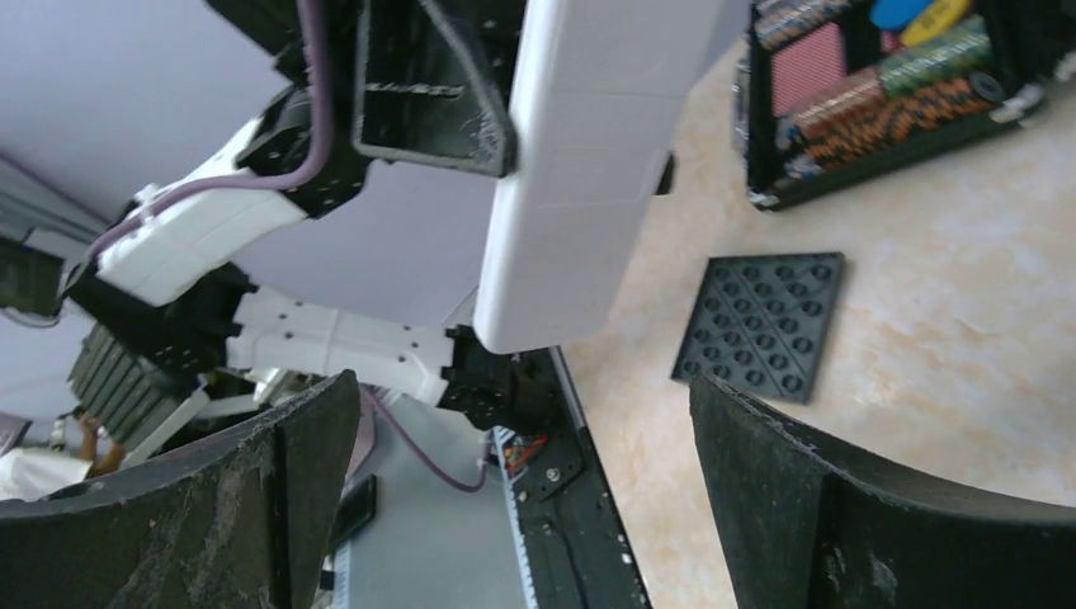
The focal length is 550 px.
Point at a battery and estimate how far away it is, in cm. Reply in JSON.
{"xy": [966, 95], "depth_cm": 38.3}
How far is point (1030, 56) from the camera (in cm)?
36.2
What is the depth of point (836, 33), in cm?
52.0
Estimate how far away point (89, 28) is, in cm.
56.5
